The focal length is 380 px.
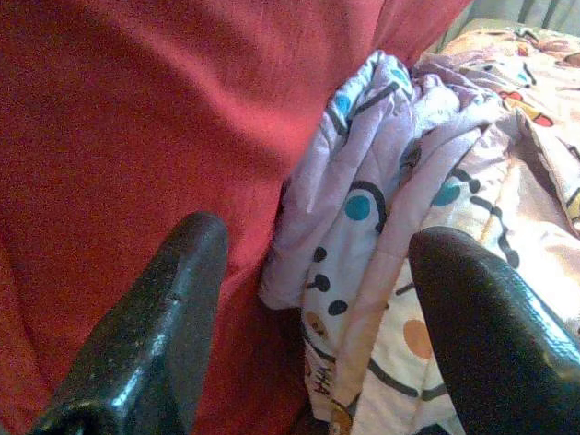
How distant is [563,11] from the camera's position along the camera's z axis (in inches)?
49.13

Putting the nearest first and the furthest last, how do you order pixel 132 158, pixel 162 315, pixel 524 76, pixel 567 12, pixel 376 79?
pixel 162 315, pixel 132 158, pixel 376 79, pixel 524 76, pixel 567 12

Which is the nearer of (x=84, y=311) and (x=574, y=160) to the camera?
(x=84, y=311)

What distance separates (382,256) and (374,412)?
0.455 feet

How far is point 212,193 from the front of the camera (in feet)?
0.574

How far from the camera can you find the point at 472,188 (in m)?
0.341

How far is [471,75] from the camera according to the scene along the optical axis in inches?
30.76

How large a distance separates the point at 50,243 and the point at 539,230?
0.384 metres

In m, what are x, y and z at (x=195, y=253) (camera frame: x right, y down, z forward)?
(-0.020, 0.008, 0.078)

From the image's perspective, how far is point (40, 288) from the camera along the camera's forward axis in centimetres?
15.9

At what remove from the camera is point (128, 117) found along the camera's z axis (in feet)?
0.416

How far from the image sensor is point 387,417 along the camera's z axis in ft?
1.052

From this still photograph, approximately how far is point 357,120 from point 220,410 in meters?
0.340

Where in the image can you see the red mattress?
(134, 109)

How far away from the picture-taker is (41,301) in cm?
16.4

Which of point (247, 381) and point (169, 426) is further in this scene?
point (247, 381)

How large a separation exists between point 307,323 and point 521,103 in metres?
0.587

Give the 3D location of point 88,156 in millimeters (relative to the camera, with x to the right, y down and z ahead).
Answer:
(-71, -22, 131)
